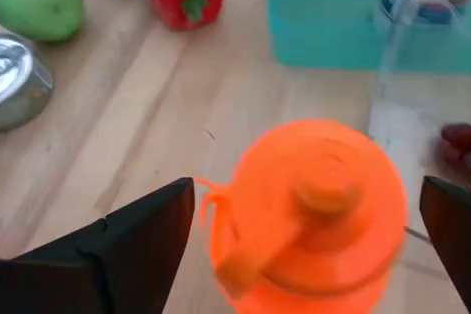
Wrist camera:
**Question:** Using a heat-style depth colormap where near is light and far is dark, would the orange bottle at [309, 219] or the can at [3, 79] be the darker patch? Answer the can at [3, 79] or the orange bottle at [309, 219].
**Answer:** the can

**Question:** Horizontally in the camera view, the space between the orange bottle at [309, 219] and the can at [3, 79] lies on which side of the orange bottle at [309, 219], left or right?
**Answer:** left

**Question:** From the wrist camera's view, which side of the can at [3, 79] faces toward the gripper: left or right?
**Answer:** right

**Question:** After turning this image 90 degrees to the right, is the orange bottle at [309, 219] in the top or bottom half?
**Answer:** bottom

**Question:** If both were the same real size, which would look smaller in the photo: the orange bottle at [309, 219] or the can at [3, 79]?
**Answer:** the can

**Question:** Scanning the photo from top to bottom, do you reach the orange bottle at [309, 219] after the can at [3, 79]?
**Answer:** yes

